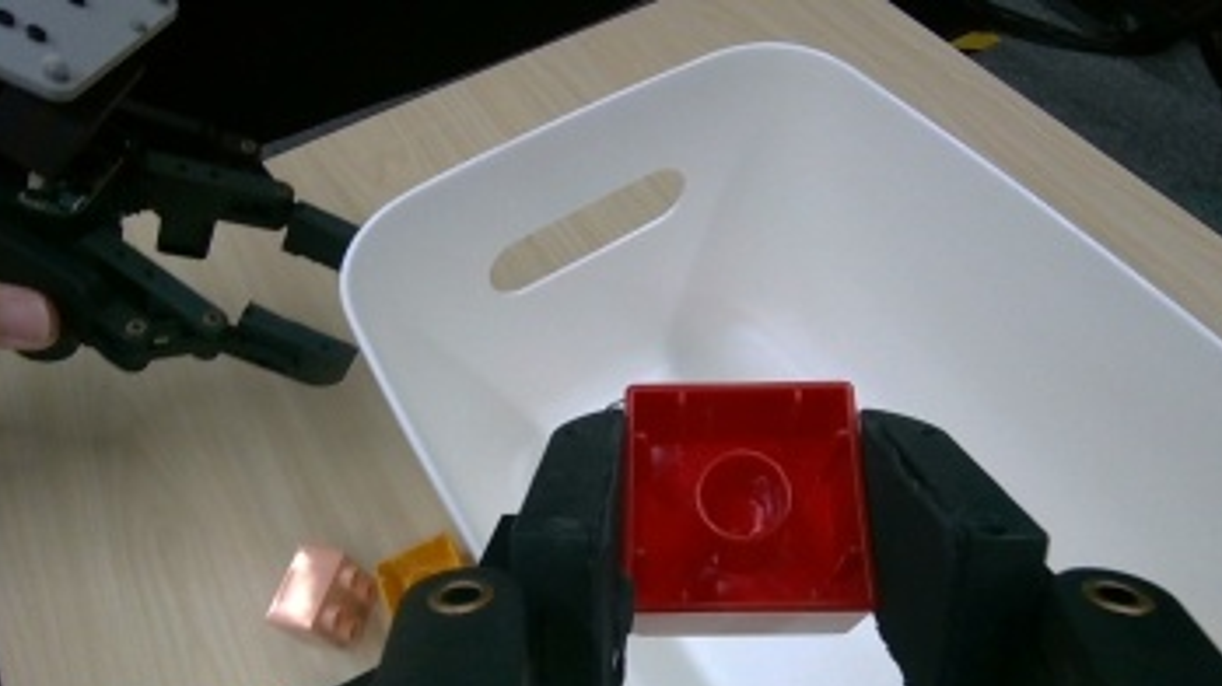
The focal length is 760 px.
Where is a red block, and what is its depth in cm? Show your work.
Location: (740, 502)
Endpoints: (734, 386), (751, 613)
Size in the image = sqrt((751 - 734)^2 + (613 - 386)^2) = 228 px
Actual size: about 2.9 cm
Distance = focal length * actual size / size in the image = 760 * 2.9 / 228 = 9.7 cm
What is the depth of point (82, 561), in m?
0.324
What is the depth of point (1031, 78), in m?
1.443
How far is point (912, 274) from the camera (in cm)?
27.6
